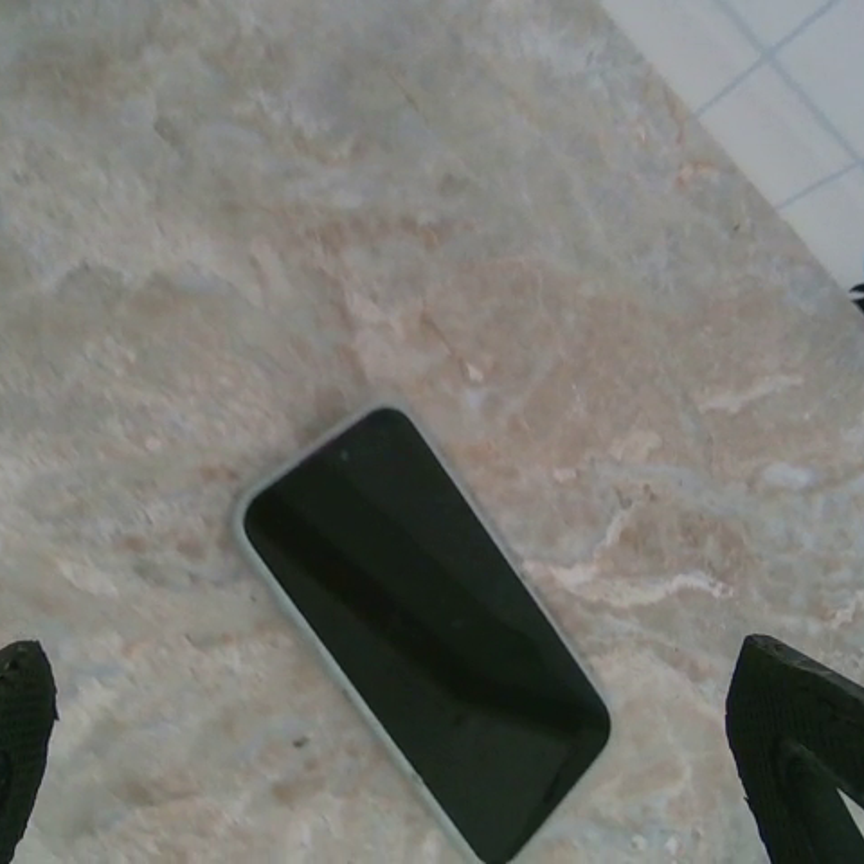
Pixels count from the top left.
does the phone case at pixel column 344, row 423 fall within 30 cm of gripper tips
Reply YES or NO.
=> YES
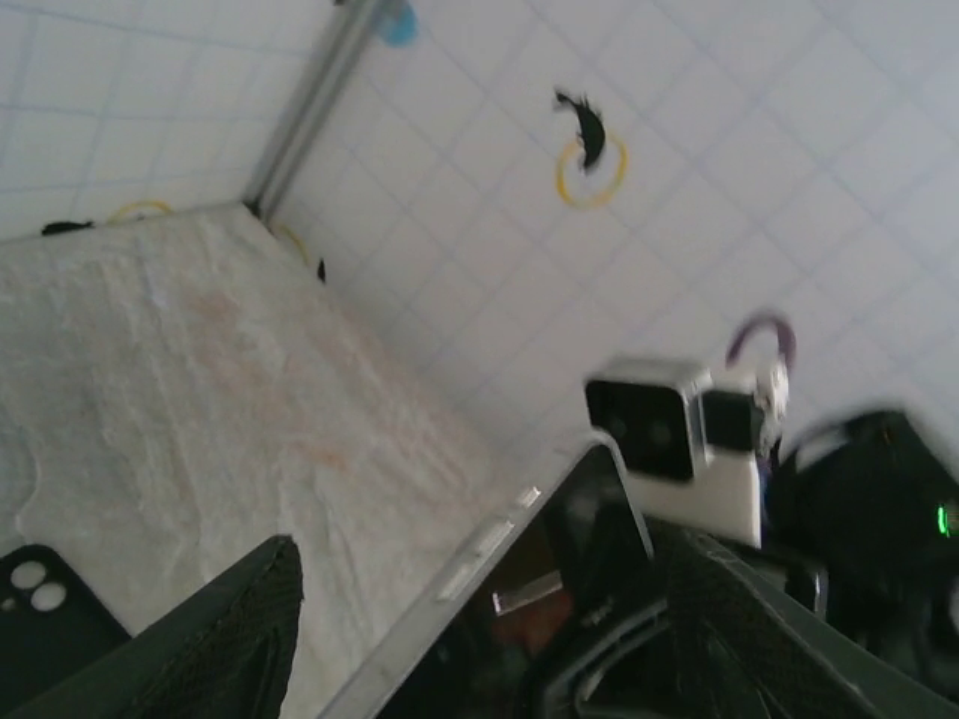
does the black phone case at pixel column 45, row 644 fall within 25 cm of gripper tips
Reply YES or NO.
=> NO
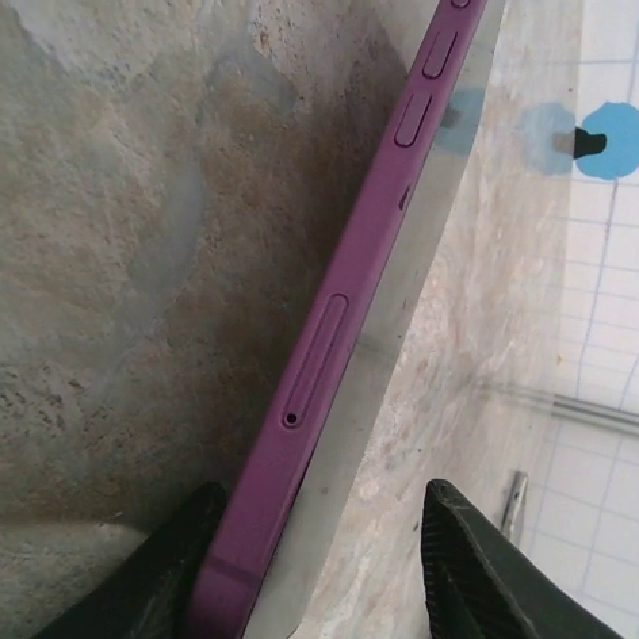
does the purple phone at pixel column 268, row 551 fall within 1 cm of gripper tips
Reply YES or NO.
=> NO
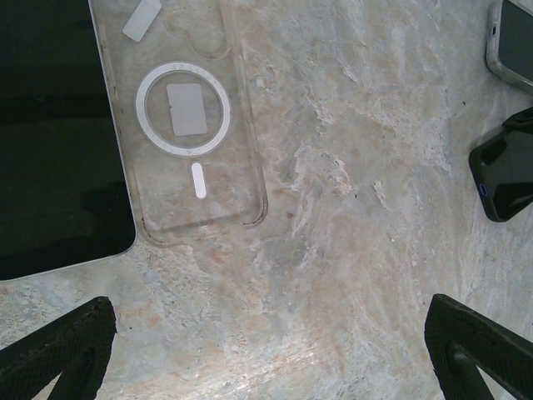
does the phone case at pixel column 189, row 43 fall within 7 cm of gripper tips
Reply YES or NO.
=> NO
